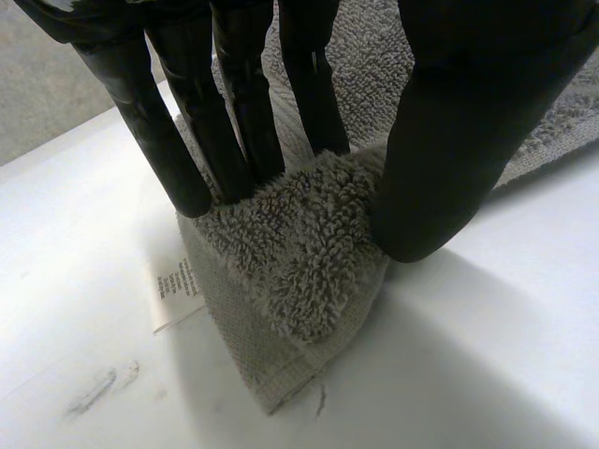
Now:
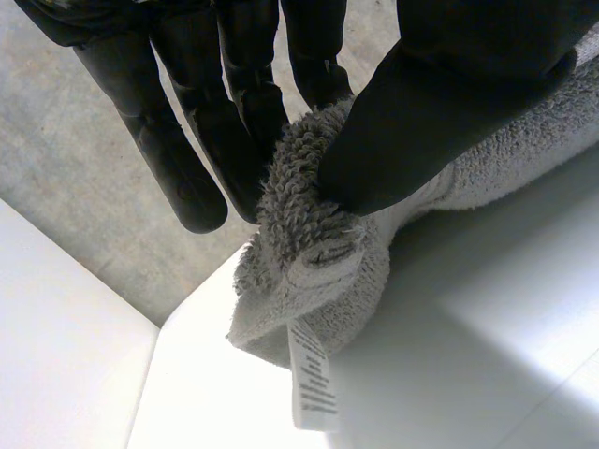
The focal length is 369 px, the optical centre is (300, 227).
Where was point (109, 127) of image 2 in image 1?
out of view
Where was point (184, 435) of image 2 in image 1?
out of view
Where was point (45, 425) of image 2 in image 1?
out of view
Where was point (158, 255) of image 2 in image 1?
out of view
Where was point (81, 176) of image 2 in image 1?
out of view
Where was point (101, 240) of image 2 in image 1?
out of view
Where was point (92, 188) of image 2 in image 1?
out of view
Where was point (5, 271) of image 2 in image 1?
out of view
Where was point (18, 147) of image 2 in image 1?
out of view
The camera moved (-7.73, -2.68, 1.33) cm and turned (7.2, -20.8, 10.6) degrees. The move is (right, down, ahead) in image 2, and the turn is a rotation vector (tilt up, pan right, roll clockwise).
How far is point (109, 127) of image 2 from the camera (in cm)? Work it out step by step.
In image 1: out of view, so can't triangulate
Depth: about 57.1 cm
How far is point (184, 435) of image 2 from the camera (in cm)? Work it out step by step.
In image 1: out of view, so can't triangulate
Depth: about 33.5 cm
